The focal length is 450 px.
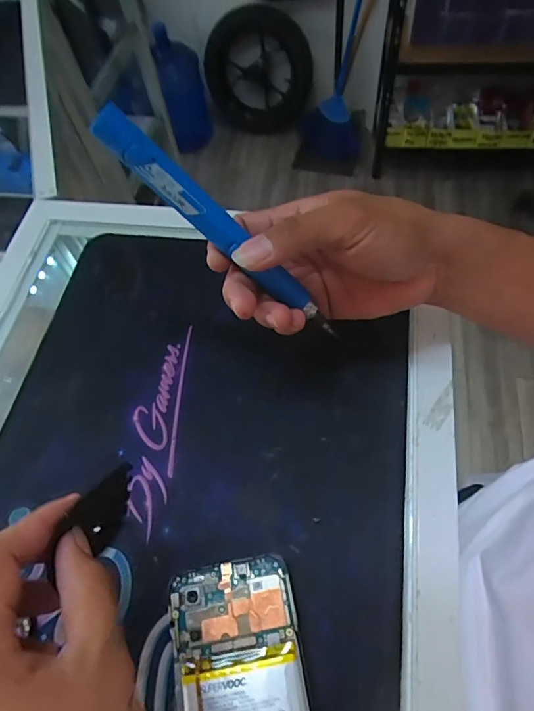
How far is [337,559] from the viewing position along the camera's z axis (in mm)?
282

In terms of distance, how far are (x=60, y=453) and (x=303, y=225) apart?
9.40 inches

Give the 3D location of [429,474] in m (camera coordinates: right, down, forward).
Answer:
(0.109, 0.080, 0.305)

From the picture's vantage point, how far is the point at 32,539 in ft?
0.63

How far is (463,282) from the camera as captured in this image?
0.29 meters

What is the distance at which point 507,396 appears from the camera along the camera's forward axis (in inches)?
55.86

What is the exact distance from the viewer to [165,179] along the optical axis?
235 millimetres

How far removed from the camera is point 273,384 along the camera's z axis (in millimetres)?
342

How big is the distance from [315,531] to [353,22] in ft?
4.91

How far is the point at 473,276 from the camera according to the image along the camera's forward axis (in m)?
0.29

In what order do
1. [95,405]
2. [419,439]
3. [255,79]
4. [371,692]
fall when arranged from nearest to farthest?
1. [371,692]
2. [419,439]
3. [95,405]
4. [255,79]

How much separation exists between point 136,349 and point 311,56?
1606mm

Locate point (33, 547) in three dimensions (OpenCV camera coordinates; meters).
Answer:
(-0.098, 0.081, 0.190)

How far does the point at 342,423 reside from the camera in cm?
32.6

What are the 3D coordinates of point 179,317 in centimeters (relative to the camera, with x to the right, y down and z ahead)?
(-7.3, -3.2, 37.8)

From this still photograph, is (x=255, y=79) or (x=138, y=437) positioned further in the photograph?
(x=255, y=79)

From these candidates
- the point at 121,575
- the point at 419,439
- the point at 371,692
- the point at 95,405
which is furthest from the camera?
the point at 95,405

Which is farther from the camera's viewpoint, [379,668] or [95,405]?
[95,405]

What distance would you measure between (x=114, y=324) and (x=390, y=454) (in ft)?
0.81

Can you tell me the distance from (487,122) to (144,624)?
6.518 feet

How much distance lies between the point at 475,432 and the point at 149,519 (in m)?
1.33

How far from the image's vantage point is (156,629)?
10.65 inches

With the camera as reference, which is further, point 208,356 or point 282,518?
point 208,356
